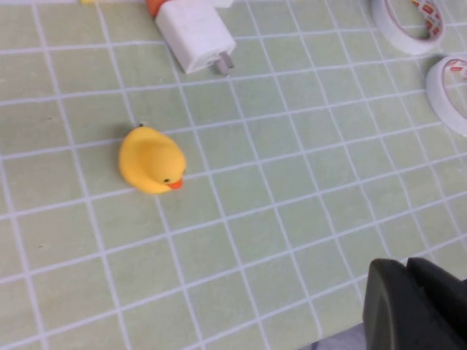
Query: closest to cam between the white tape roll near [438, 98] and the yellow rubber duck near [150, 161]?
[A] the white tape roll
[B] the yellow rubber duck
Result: [B]
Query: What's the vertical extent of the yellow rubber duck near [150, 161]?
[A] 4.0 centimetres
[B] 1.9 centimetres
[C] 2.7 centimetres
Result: [A]
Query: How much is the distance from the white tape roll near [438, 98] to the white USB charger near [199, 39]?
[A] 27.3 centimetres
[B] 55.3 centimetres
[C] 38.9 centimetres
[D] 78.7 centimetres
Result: [A]
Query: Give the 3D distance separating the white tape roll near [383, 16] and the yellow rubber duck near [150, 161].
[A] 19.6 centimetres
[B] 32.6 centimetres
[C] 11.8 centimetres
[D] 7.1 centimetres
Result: [B]
